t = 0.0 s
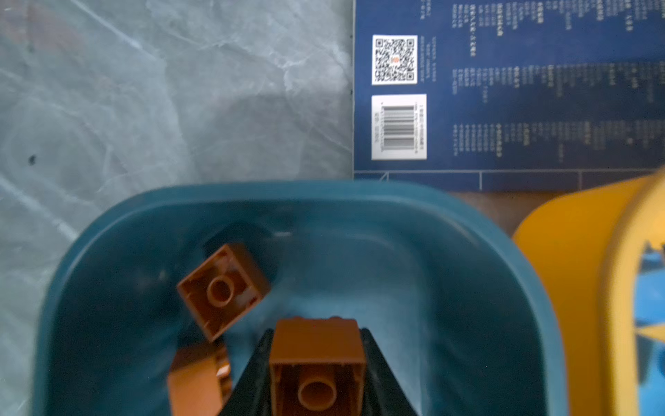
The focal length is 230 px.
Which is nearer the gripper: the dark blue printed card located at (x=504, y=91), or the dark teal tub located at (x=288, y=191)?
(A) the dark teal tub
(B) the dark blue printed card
A
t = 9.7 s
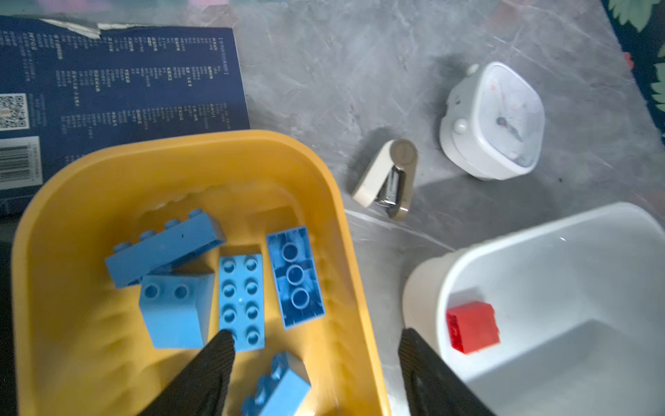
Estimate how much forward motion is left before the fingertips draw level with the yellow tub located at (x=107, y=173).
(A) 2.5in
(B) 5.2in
A
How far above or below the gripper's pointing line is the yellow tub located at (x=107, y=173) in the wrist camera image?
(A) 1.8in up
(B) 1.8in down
A
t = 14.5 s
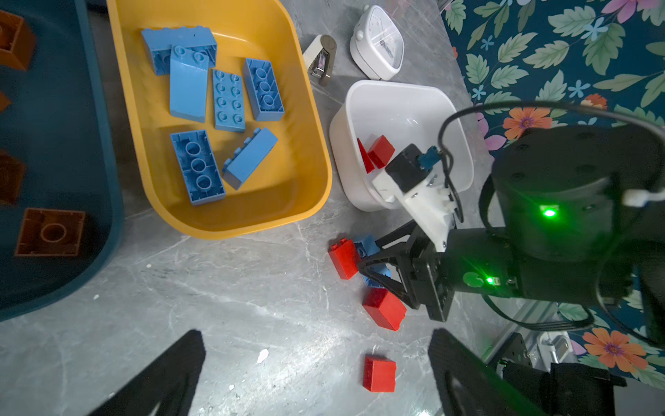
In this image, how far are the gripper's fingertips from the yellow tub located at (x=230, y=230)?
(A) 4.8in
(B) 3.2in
A
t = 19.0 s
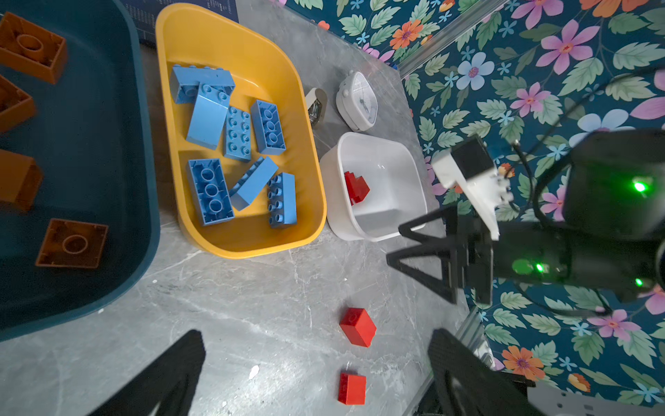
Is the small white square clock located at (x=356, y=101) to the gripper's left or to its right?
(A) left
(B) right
B
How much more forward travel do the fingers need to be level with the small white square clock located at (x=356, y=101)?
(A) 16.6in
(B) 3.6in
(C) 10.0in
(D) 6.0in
A
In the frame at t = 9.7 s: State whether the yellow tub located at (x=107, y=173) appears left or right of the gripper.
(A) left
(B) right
A
